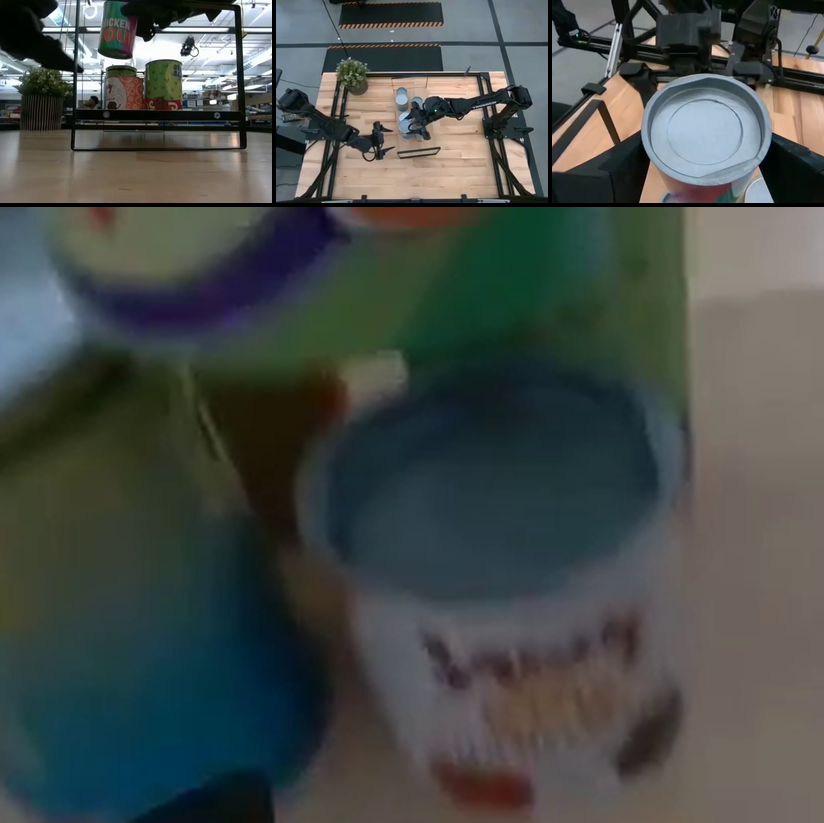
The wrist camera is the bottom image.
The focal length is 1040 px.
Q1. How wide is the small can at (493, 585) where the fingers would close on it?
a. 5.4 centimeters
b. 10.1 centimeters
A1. a

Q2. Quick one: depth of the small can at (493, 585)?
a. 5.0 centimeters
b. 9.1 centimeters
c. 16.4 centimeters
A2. c

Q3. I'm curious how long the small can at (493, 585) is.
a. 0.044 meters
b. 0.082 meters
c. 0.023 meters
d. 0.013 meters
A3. b

